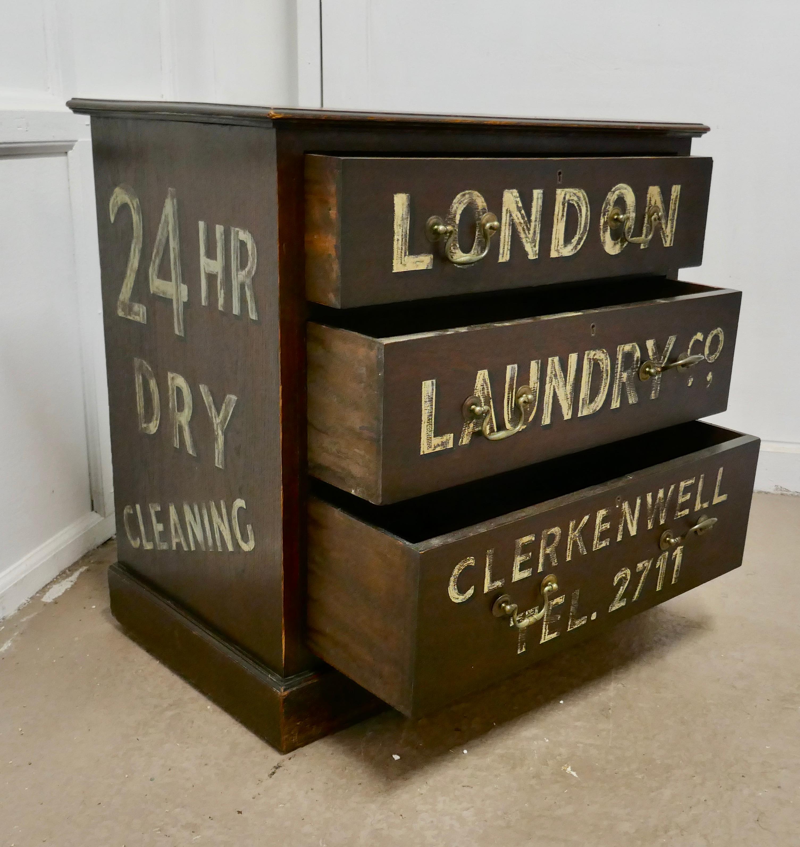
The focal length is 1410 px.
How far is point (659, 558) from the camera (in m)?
1.986
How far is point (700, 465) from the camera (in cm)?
199.2
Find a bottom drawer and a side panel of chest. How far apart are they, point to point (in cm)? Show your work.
Bottom drawer: pixel (518, 541), depth ≈ 176.5 cm
Side panel of chest: pixel (194, 364), depth ≈ 184.9 cm
Difference in the image plane ≈ 47.3 cm
Depth difference = 184.9 - 176.5 = 8.4 cm
Distance = √(difference in the image plane² + depth difference²) = √(47.3² + 8.4²) = 48.0 cm
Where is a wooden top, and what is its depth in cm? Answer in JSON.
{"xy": [362, 118], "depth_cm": 165.4}
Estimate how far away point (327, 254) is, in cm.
164.1
